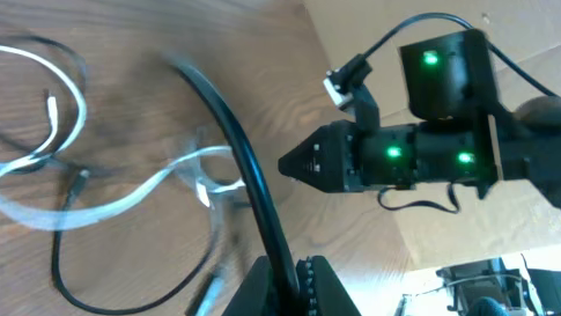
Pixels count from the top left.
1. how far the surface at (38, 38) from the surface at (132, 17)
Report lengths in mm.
133 millimetres
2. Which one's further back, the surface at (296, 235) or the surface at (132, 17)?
The surface at (296, 235)
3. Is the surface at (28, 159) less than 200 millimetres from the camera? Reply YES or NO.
NO
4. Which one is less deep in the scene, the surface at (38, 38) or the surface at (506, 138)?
The surface at (506, 138)
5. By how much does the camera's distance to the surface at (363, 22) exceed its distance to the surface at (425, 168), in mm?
579 millimetres
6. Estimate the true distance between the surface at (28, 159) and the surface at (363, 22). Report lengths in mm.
774 millimetres
